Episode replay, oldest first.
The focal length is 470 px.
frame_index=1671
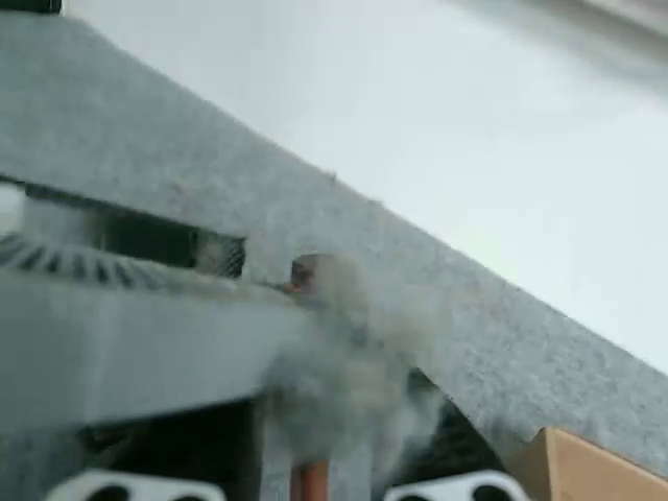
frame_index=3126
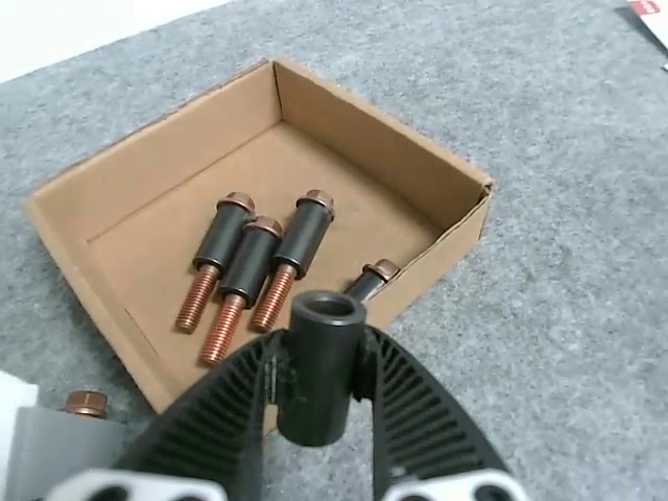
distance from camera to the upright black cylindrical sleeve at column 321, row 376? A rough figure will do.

It's 12 cm away.

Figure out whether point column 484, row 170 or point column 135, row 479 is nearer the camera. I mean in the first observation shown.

Point column 135, row 479, by the look of it.

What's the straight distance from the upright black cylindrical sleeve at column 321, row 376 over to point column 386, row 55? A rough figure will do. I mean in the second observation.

roughly 27 cm

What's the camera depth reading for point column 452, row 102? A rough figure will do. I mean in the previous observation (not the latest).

Depth: 42 cm.

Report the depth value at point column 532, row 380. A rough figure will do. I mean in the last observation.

It's 18 cm away.

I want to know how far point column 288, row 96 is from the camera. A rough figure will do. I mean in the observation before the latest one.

About 50 cm.

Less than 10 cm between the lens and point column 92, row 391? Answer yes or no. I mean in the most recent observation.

No

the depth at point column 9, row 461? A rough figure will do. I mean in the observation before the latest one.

Maybe 18 cm.

